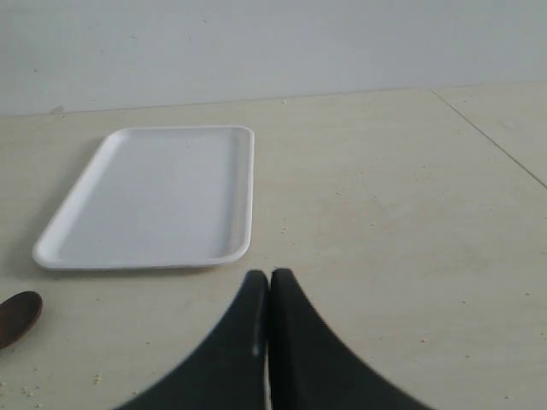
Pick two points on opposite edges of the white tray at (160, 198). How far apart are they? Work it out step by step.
Physical size ≈ 19.4 cm
Edges: (65, 200), (251, 194)
Size in pixels = √((251 - 65)² + (200 - 194)²) = 186 px
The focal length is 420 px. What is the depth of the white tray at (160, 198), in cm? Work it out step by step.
Depth = focal length · physical size / size in pixels = 420 · 19.4 / 186 = 43.8 cm
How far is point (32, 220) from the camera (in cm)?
43.0
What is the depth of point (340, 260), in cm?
37.6
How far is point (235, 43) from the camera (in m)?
0.61
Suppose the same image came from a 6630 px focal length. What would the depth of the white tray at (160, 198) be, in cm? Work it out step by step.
Depth = focal length · physical size / size in pixels = 6630 · 19.4 / 186 = 691.5 cm
